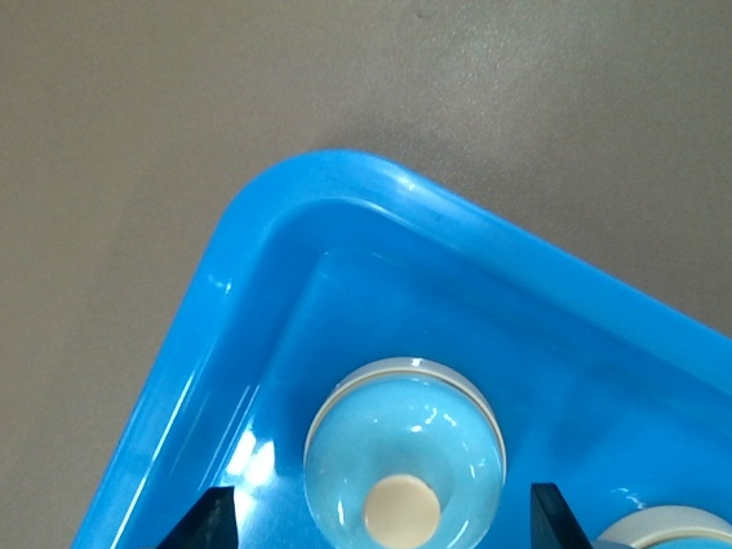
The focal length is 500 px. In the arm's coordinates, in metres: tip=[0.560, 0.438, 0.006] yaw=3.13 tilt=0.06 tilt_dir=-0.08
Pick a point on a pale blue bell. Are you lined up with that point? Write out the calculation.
Pale blue bell: at (404, 466)
Spot straight below the gripper: (383, 494)
Gap right in the image: about 0.009 m
Gap up in the image: about 0.020 m
Image right, in the arm's axes = (cos(yaw), sin(yaw)) = (cos(3.13), sin(3.13)) = (-1.000, 0.012)
Image up, in the arm's axes = (-sin(yaw), cos(yaw)) = (-0.012, -1.000)
Move = gap right * image right + gap up * image up = 0.009 * (-1.000, 0.012) + 0.020 * (-0.012, -1.000) = (-0.009, -0.020) m
Target = tip + move = (0.560, 0.438) + (-0.009, -0.020) = (0.551, 0.418) m
Length of the move = sqrt((-0.009)^2 + (-0.020)^2) = 0.022 m
Lined up (within 0.02 m)? 0.022 >= 0.02, so no
